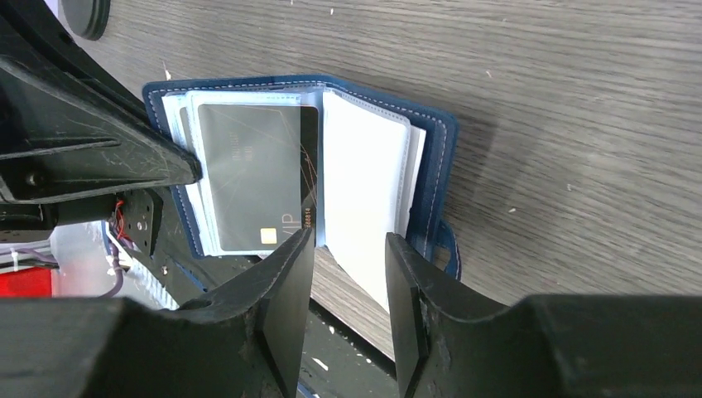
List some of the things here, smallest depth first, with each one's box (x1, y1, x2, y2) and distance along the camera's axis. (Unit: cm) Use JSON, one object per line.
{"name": "gray card", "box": [197, 104, 302, 251], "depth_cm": 17.1}
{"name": "red object", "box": [0, 268, 52, 298], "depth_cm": 64.1}

